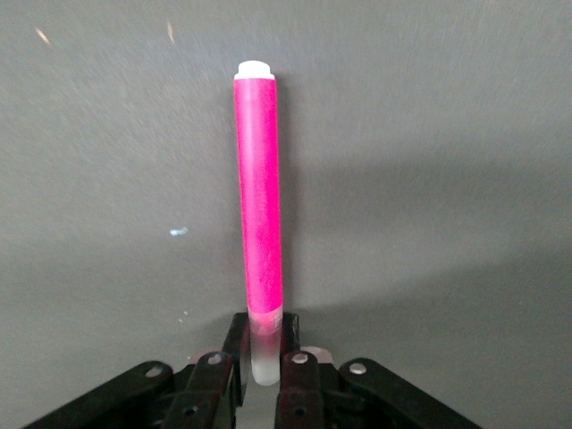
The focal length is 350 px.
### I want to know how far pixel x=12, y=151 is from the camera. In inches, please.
6.3 in.

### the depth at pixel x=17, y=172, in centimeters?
16.1 cm.

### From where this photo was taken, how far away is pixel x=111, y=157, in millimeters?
157 mm.

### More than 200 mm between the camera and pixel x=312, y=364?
No.

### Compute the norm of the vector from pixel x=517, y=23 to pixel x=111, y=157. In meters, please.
0.180 m.

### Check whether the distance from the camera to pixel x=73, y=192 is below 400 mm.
Yes.

